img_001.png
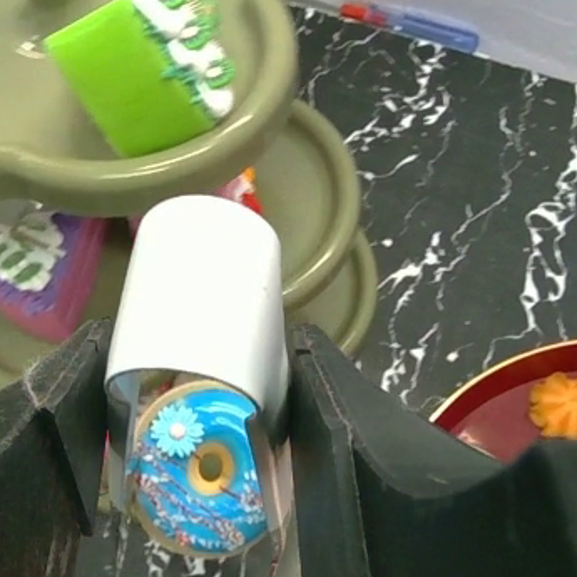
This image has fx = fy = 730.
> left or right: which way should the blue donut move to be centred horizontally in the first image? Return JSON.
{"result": "right"}
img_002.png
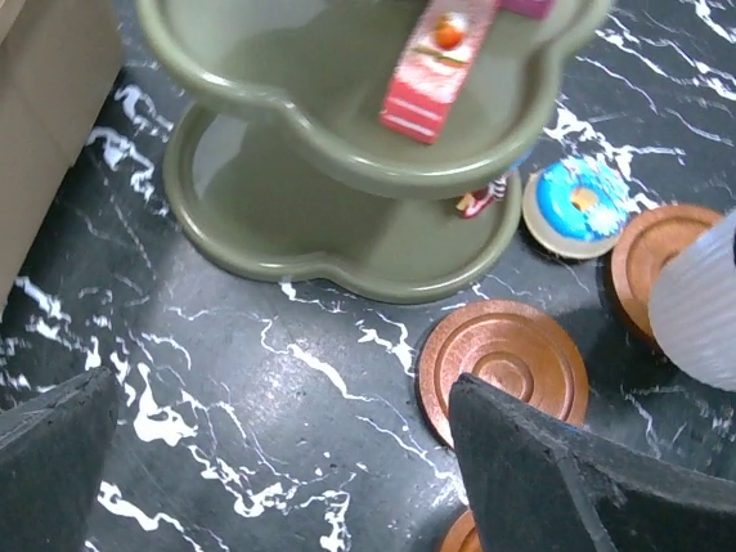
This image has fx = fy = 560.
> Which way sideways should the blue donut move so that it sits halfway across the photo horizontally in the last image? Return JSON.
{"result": "left"}
